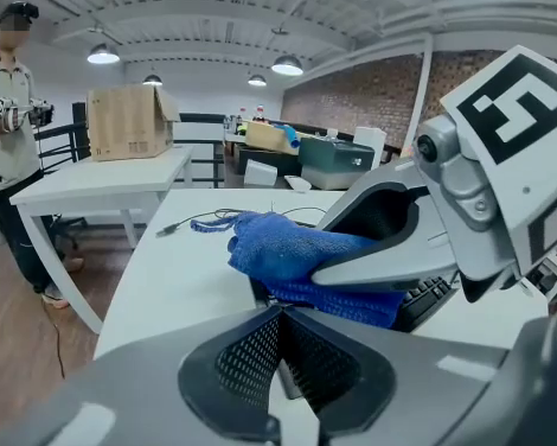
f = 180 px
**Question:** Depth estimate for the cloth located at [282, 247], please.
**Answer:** Maybe 0.4 ft.

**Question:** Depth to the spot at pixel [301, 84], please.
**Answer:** The spot at pixel [301, 84] sits about 14.2 ft away.

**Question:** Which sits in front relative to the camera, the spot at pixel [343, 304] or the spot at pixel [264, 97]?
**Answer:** The spot at pixel [343, 304] is closest.

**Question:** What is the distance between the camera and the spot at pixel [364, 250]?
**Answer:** Roughly 0.4 ft.

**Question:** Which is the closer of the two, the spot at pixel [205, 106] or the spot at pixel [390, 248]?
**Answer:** It looks like the spot at pixel [390, 248] is nearer.

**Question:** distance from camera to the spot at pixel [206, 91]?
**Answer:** Maybe 13.2 ft.

